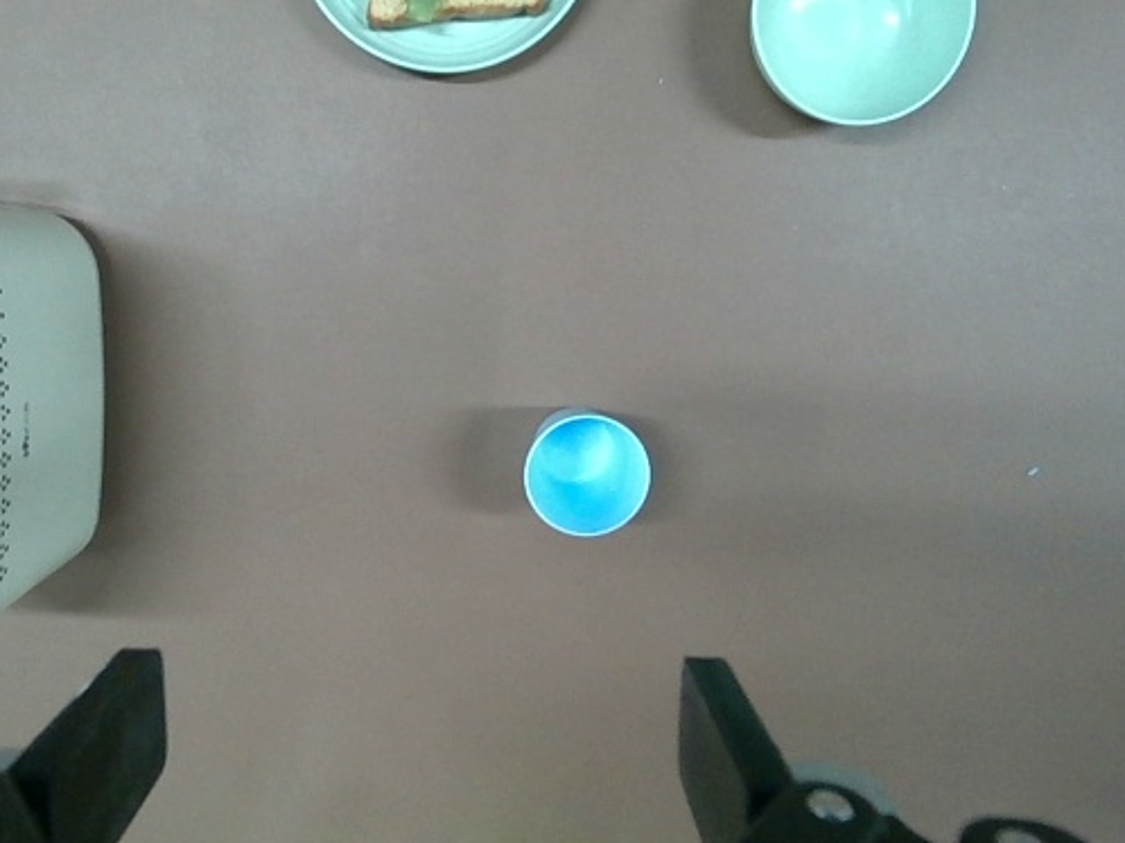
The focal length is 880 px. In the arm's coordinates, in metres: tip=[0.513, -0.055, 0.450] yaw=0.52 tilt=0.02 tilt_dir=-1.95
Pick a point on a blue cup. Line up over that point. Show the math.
Blue cup: pixel (586, 475)
Going straight down, the gripper lands at: (475, 396)
Offset right in the picture ≈ 0.075 m
Offset up in the picture ≈ -0.054 m
Picture right, in the arm's axes = (cos(yaw), sin(yaw)) = (cos(0.52), sin(0.52)) = (0.868, 0.497)
Picture up, in the arm's axes = (-sin(yaw), cos(yaw)) = (-0.497, 0.868)
Move = offset right × picture right + offset up × picture up = 0.075 × (0.868, 0.497) + (-0.054) × (-0.497, 0.868) = (0.092, -0.010) m
Goal = tip + move = (0.513, -0.055) + (0.092, -0.010) = (0.605, -0.065) m
Distance to move = √(0.092² + (-0.010)²) = 0.093 m
Already lined up (within 0.02 m)? 0.093 ≥ 0.02, so no
